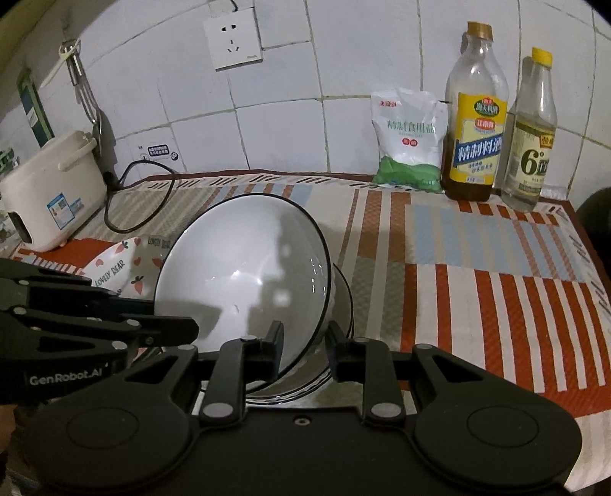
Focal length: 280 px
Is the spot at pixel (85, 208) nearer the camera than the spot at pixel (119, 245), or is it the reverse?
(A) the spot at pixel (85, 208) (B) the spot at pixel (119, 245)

(B)

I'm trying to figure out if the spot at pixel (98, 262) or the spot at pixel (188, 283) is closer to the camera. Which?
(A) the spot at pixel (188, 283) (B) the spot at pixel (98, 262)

(A)

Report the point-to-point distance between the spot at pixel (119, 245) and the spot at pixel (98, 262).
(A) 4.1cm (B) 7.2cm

(A)

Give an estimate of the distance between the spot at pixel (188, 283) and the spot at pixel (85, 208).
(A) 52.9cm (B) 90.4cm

(A)

